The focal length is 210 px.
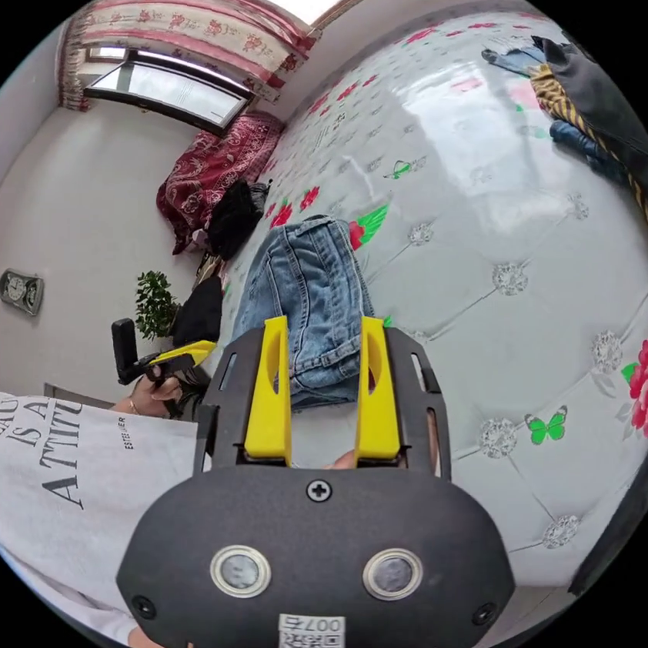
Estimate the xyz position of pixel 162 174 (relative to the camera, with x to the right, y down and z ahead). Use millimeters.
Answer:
(-1471, -1394, 1345)

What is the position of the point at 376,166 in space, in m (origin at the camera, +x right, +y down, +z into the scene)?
(0.111, -0.317, 0.363)

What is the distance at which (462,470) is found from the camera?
0.149 meters

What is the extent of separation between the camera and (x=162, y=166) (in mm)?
1329

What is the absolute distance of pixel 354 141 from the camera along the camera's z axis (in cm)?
46.4

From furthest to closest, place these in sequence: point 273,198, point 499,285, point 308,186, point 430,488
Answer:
point 273,198 → point 308,186 → point 499,285 → point 430,488

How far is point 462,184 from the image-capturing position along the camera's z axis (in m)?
0.217

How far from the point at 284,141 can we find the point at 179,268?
1.295m

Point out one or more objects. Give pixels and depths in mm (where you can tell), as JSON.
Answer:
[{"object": "jeans", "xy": [310, 286], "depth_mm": 314}, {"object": "bed cover", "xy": [518, 255]}]

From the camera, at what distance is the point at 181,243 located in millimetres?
1461

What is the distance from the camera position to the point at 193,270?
1575 millimetres

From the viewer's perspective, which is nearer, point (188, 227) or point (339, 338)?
point (339, 338)

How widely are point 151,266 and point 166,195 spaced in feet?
1.904

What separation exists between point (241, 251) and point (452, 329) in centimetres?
97.9

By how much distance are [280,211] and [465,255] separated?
2.224ft

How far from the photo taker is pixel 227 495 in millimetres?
40

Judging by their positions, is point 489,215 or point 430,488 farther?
point 489,215

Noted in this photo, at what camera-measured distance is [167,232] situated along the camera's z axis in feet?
4.710
